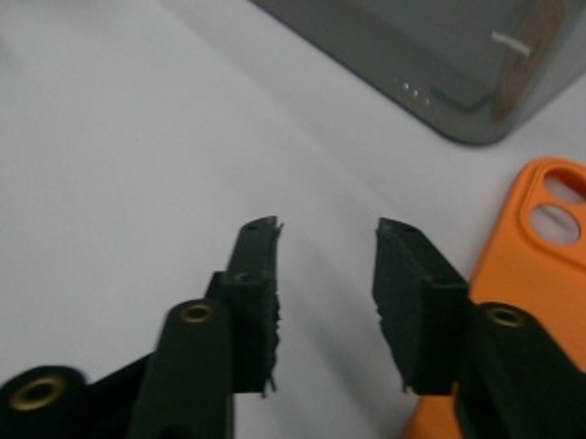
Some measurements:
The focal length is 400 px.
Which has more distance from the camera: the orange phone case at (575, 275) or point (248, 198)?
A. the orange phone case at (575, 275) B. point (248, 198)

B.

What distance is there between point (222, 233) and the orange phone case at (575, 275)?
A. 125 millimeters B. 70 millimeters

A.

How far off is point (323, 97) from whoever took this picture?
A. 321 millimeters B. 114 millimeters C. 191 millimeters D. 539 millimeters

C.

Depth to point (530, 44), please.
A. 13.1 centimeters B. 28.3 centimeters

A.

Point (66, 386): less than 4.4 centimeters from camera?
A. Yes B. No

B.

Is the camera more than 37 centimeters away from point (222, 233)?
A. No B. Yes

A.

